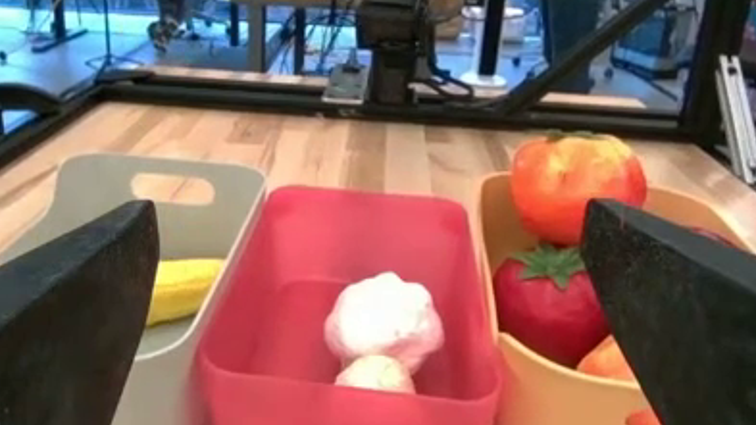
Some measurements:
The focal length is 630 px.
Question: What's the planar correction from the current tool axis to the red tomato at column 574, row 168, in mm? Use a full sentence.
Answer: In the gripper's own frame, pointing the fingers straight at the red tomato at column 574, row 168 calls for a shift of 132 millimeters right and 84 millimeters down.

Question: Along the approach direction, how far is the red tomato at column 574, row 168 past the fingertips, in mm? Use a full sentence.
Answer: Along the tool axis, the red tomato at column 574, row 168 sits beyond the tool tip by 216 millimeters.

